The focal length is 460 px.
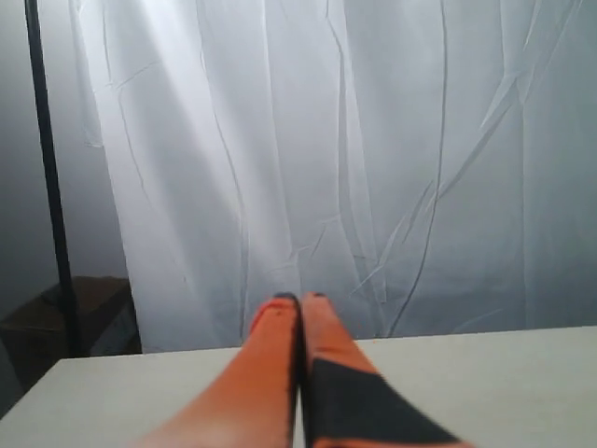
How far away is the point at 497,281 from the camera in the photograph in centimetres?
82.3

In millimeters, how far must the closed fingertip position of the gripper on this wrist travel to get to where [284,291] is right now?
738

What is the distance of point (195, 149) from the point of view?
31.37 inches

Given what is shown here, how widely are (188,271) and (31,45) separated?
1.467ft

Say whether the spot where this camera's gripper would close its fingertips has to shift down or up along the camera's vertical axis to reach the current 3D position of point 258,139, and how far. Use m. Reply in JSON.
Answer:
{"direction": "up", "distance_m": 0.142}

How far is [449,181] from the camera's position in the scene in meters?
0.797

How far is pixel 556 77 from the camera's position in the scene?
75.6cm

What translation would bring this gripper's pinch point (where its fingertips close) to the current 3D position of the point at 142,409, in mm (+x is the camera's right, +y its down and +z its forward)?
(-201, 234, 480)

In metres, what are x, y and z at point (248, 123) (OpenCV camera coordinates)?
(-0.083, -0.136, 0.787)

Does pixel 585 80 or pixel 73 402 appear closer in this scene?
pixel 73 402

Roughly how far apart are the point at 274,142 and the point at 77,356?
538 millimetres

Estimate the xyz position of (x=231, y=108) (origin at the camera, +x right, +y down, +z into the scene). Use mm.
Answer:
(-111, -161, 782)

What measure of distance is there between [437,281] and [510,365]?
22.4cm

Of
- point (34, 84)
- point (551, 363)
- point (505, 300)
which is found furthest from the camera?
point (505, 300)

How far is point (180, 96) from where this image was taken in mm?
779

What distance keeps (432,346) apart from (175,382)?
1.230ft

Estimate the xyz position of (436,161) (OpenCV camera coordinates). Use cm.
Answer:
(24.0, -7.1, 79.2)

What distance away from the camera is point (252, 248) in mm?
831

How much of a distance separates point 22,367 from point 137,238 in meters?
0.356

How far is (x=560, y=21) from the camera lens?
0.740 meters

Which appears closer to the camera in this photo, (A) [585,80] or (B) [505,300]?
(A) [585,80]

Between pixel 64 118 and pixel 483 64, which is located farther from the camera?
pixel 64 118

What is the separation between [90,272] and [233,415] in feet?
3.406

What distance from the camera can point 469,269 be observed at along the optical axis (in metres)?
0.822

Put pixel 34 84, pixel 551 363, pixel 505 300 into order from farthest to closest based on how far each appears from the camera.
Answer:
pixel 505 300
pixel 34 84
pixel 551 363

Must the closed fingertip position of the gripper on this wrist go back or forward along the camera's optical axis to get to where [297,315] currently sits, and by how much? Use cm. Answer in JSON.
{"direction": "back", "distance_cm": 2.0}

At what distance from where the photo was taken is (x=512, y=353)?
65.1 cm
